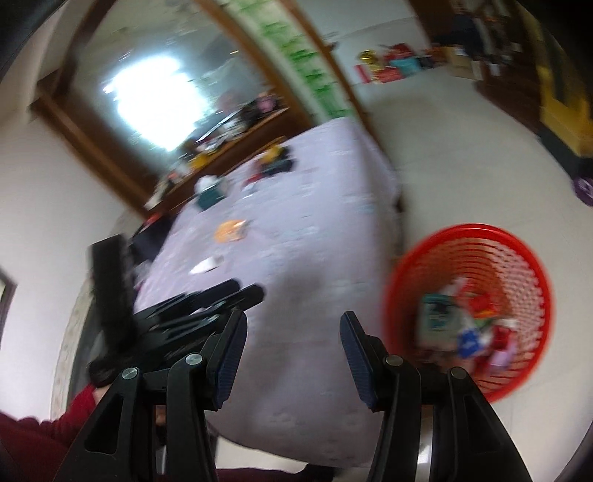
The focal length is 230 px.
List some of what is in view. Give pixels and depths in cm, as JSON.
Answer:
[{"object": "teal packet", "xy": [437, 315], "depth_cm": 23.9}]

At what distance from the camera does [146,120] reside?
133.8 centimetres

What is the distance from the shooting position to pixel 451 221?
3.376 ft

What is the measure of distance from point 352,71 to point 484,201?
3.575 meters

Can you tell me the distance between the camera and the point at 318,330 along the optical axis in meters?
0.290

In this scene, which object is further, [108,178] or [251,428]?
[108,178]

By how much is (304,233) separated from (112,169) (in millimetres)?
1637

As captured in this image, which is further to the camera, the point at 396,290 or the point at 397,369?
the point at 396,290

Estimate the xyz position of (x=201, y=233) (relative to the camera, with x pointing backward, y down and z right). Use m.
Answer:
(-0.733, -0.078, -0.309)

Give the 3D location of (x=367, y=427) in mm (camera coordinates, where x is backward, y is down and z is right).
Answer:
(-180, 180, 79)

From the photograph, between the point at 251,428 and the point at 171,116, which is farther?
the point at 171,116

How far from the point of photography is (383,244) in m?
0.330

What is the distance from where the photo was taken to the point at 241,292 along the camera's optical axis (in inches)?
8.42

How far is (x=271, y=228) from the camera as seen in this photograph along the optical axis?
50.3cm

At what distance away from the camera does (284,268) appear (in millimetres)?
405

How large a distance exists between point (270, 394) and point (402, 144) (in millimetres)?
2042

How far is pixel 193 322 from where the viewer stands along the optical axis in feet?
0.543

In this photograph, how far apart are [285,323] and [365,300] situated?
12.6cm
